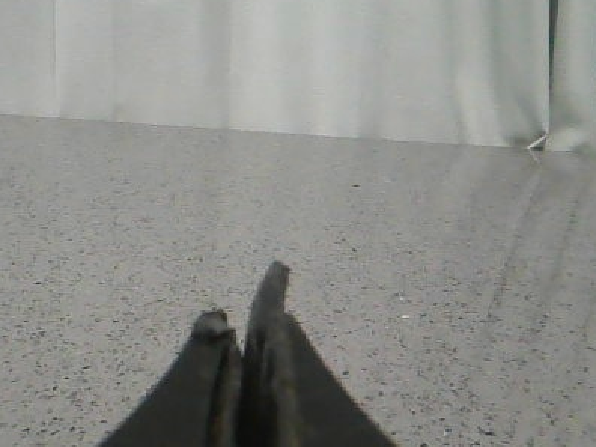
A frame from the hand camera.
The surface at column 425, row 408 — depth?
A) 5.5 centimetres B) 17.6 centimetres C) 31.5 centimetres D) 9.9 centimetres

C) 31.5 centimetres

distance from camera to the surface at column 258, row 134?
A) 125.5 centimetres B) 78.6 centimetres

B) 78.6 centimetres

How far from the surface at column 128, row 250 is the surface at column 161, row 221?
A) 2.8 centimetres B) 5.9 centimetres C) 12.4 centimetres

B) 5.9 centimetres

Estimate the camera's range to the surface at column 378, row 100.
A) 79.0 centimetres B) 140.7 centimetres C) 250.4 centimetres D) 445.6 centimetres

A) 79.0 centimetres

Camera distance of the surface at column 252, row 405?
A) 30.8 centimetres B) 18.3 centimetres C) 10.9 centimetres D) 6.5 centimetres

C) 10.9 centimetres

